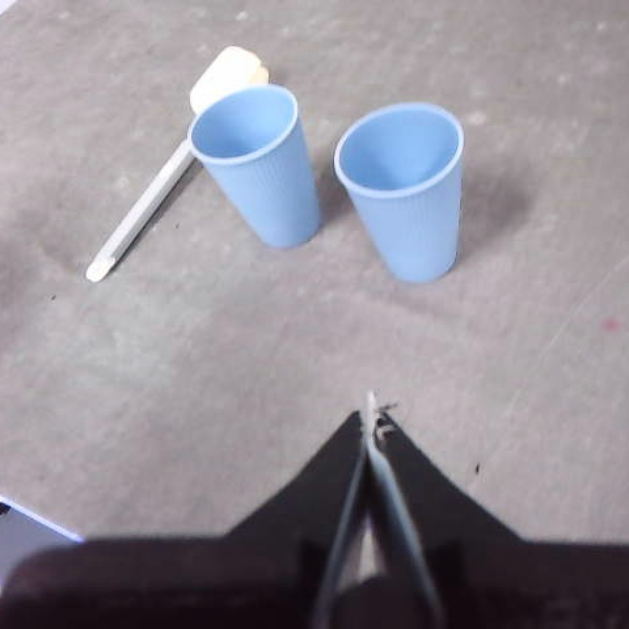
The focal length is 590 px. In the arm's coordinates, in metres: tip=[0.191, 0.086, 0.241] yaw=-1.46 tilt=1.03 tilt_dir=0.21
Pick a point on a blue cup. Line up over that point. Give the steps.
Blue cup: at (248, 140)
Going straight down, the gripper lands at: (439, 623)
Offset right in the image ≈ -0.123 m
Offset up in the image ≈ 0.328 m
Image right, in the arm's axes = (cos(yaw), sin(yaw)) = (cos(-1.46), sin(-1.46)) = (0.111, -0.994)
Image up, in the arm's axes = (-sin(yaw), cos(yaw)) = (0.994, 0.111)
Move = offset right × image right + offset up × image up = -0.123 × (0.111, -0.994) + 0.328 × (0.994, 0.111) = (0.312, 0.159) m
New position = tip + move = (0.191, 0.086) + (0.312, 0.159) = (0.503, 0.245) m
Distance to move = √(0.312² + 0.159²) = 0.350 m
Lined up to begin with (within 0.02 m)? 0.350 ≥ 0.02, so no
